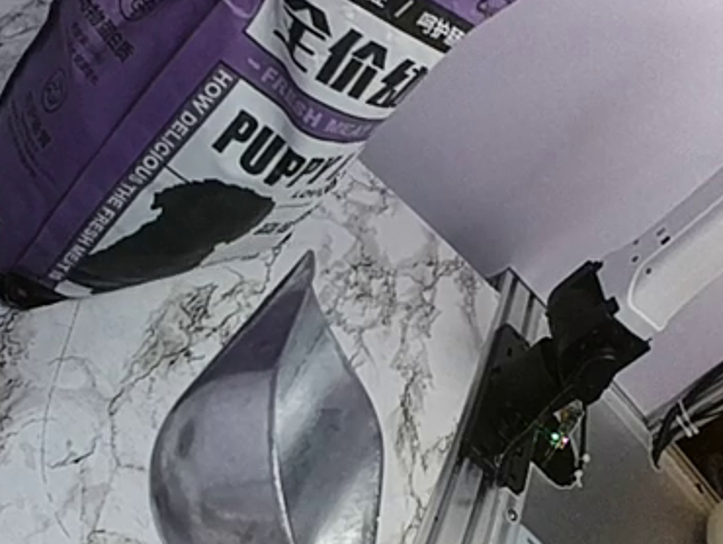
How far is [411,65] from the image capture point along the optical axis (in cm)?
26.6

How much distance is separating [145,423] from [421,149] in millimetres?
502

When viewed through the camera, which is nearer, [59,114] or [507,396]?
[59,114]

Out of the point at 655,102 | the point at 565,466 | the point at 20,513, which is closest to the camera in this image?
the point at 20,513

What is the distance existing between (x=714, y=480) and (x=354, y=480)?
0.845 meters

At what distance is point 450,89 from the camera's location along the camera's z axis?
708 millimetres

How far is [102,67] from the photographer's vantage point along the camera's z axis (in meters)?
0.266

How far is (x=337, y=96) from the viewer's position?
0.889ft

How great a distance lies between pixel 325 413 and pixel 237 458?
2.2 cm

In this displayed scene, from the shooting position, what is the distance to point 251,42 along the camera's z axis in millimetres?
251

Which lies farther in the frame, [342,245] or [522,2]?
[522,2]

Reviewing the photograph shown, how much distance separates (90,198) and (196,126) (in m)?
0.065

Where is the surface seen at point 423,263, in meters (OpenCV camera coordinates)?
(0.060, -0.009, 0.647)

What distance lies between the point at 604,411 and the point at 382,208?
1.136 ft

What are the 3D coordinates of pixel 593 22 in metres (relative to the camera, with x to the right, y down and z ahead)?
(0.242, -0.258, 0.626)

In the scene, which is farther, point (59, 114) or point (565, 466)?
point (565, 466)

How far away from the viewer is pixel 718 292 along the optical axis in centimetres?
69.4

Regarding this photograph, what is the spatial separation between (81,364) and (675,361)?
681 millimetres

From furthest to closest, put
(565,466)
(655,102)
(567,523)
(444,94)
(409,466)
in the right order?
(444,94) > (655,102) > (565,466) > (567,523) > (409,466)

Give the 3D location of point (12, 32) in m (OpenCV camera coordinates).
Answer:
(-0.285, -0.206, 0.473)

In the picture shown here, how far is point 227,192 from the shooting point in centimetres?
31.1

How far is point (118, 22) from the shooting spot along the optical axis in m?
0.259

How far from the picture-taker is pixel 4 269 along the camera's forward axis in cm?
32.3
